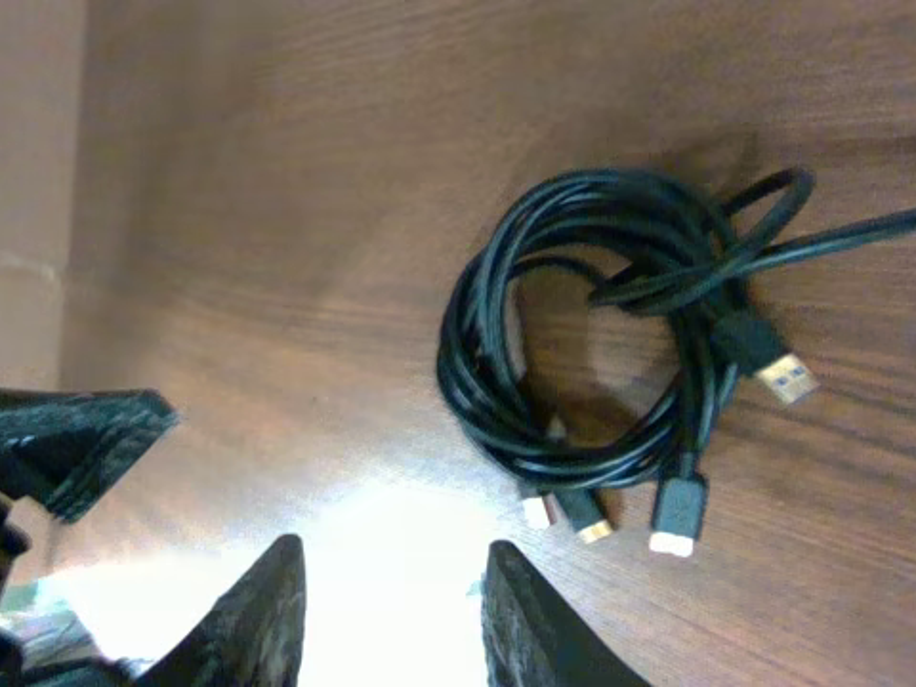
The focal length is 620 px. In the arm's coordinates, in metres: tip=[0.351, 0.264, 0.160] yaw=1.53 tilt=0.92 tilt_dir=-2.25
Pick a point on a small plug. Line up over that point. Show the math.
Small plug: at (678, 514)
Going straight down, the gripper lands at: (756, 470)
Error right in the picture ≈ -0.017 m
Error up in the picture ≈ -0.015 m
Picture right, in the arm's axes = (cos(yaw), sin(yaw)) = (cos(1.53), sin(1.53)) = (0.041, 0.999)
Picture up, in the arm's axes = (-sin(yaw), cos(yaw)) = (-0.999, 0.041)
Move = error right × picture right + error up × picture up = -0.017 × (0.041, 0.999) + (-0.015) × (-0.999, 0.041) = (0.014, -0.018) m
Target = tip + move = (0.351, 0.264) + (0.014, -0.018) = (0.365, 0.246) m
Distance to move = √(0.014² + (-0.018)²) = 0.023 m
Lined up to begin with (within 0.02 m)? 0.023 ≥ 0.02, so no
